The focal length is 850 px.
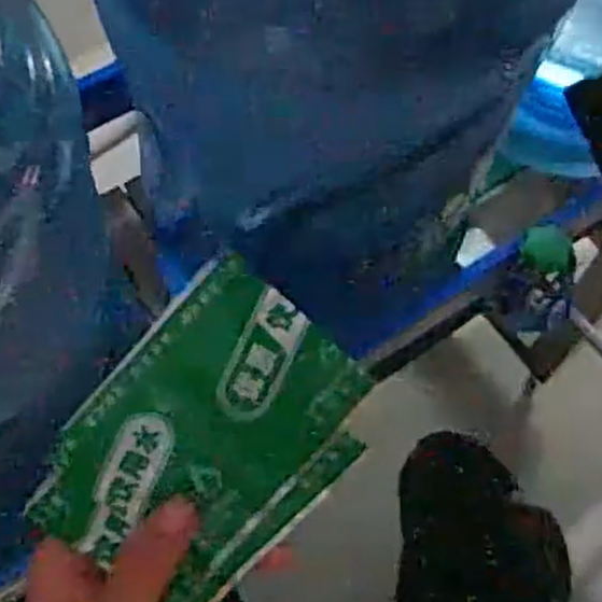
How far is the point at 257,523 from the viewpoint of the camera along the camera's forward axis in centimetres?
32.1

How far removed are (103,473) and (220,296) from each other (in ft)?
0.26

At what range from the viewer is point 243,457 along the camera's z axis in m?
0.32

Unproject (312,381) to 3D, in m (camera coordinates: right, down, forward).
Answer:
(0.004, 0.030, 0.315)

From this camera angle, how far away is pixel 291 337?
0.31 meters

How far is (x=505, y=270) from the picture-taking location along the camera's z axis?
64.6 cm

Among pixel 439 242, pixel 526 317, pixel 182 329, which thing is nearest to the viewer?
pixel 182 329

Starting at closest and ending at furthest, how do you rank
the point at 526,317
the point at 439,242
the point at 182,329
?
the point at 182,329
the point at 439,242
the point at 526,317

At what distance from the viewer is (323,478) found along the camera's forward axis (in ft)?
1.05

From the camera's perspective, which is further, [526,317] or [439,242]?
[526,317]

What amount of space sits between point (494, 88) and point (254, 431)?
10.43 inches

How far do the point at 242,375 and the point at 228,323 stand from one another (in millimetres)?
20

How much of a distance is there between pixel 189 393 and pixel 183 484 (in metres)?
0.04

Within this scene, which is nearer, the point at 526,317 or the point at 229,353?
the point at 229,353

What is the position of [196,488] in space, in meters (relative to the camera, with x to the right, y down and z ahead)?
(-0.039, 0.070, 0.317)

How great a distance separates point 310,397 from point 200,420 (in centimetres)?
4.2

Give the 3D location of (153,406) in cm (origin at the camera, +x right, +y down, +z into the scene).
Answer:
(-5.5, 3.9, 31.4)

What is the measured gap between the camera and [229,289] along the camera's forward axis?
31.2cm

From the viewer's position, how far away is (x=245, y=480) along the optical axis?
0.32 m

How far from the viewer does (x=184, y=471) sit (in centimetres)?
31.8

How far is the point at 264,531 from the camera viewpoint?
0.32 m

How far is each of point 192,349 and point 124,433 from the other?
0.04m

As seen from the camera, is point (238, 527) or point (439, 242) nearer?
point (238, 527)
